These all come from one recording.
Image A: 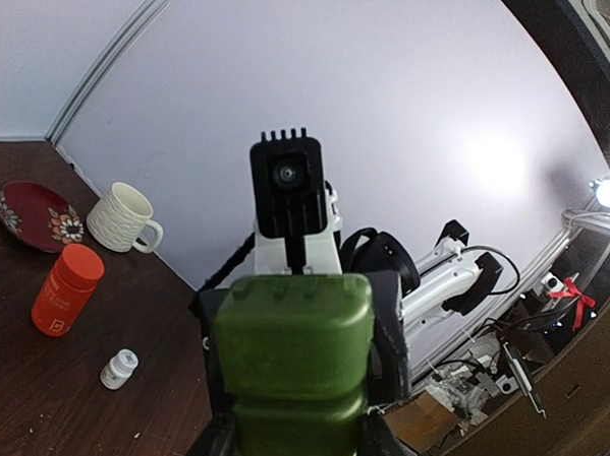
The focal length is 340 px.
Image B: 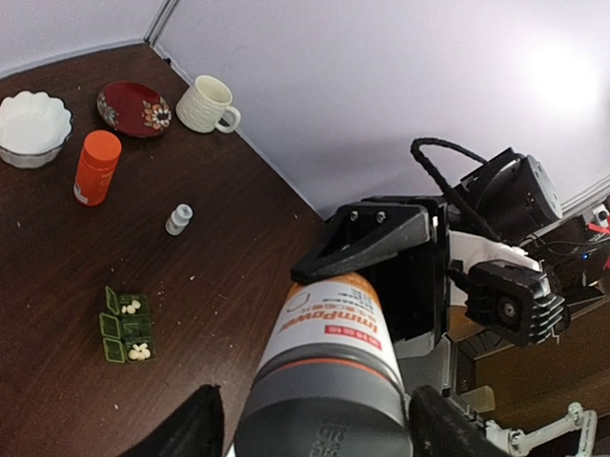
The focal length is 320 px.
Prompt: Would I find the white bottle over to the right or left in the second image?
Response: left

